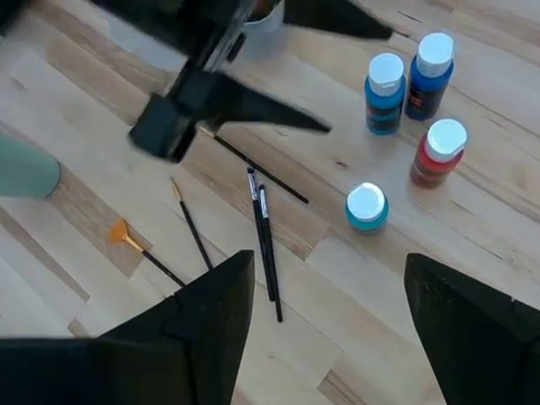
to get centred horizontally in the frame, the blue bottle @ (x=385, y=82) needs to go left.
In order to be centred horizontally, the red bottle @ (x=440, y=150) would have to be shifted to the left.
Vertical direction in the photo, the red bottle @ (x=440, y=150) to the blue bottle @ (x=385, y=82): up.
